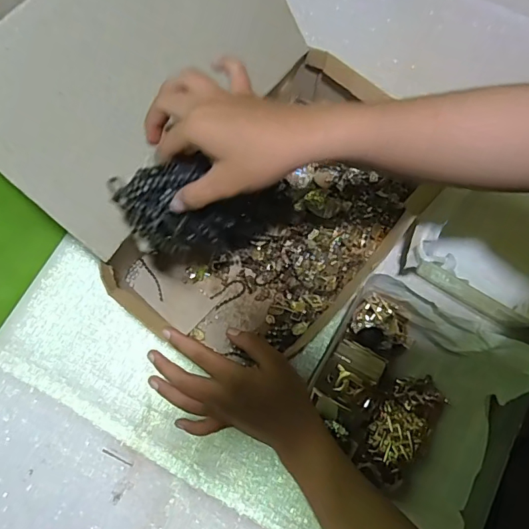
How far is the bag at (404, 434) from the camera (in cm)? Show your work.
Opposite edges: (427, 376), (373, 483)
Actual size ~ 12.3 cm
Size in the image = sqrt((427 - 373)**2 + (483 - 376)**2) = 120 px
Focal length ~ 470 px
Distance from the camera = focal length * actual size / size in the image = 470 * 12.3 / 120 = 48.2 cm
